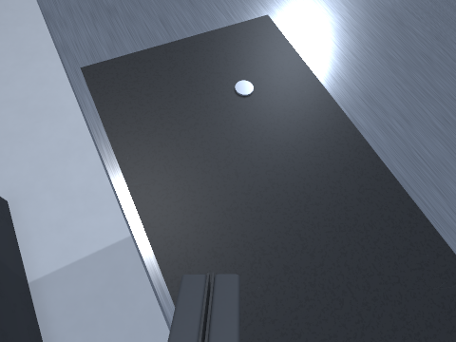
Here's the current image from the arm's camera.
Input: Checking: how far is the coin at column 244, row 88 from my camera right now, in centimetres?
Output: 32.6 cm
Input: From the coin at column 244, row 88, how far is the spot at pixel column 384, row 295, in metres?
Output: 0.224 m
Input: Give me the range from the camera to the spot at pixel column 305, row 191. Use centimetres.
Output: 27.8 cm
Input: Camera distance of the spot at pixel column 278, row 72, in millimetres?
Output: 340 mm
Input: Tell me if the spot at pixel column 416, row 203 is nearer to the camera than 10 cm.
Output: no
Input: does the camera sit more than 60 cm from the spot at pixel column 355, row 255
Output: no
